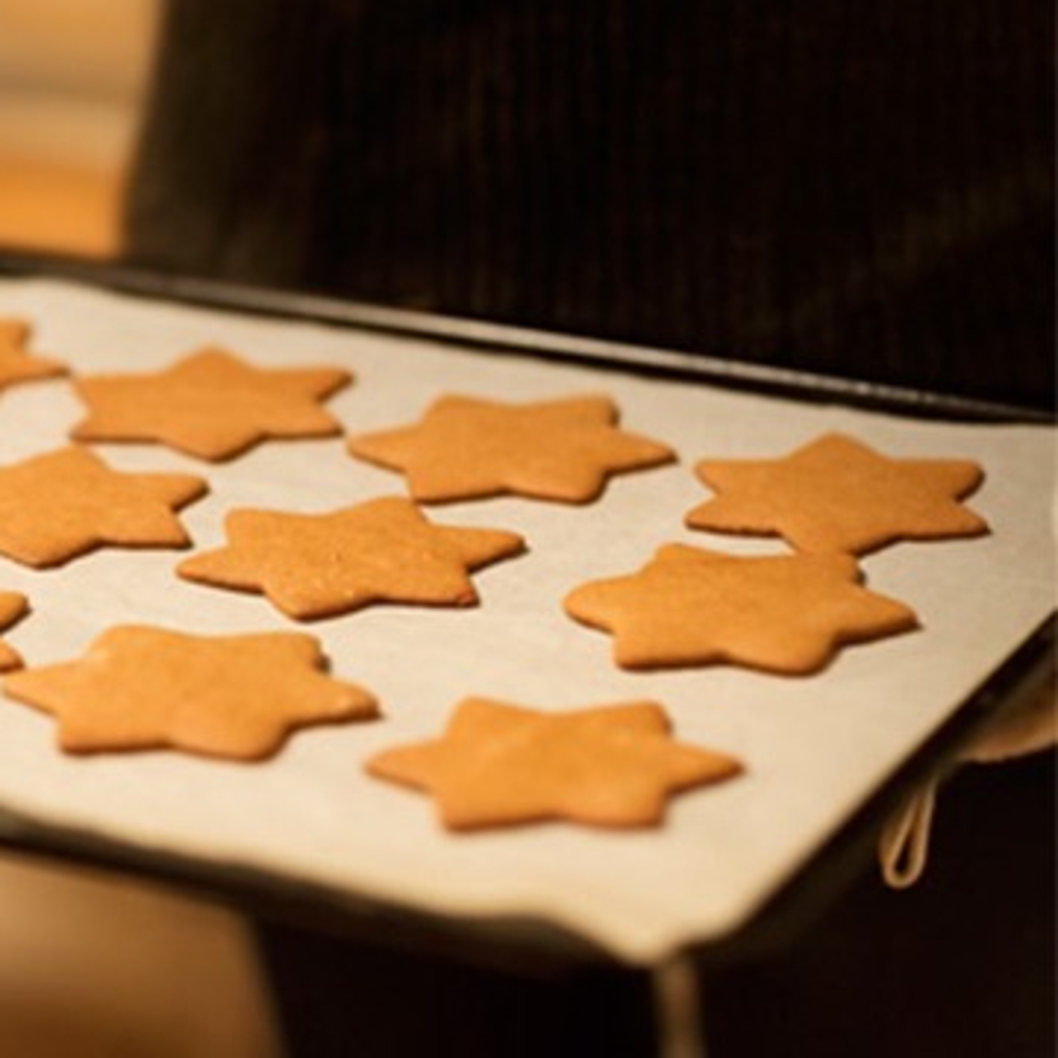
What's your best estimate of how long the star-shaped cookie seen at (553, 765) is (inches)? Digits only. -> 3.2
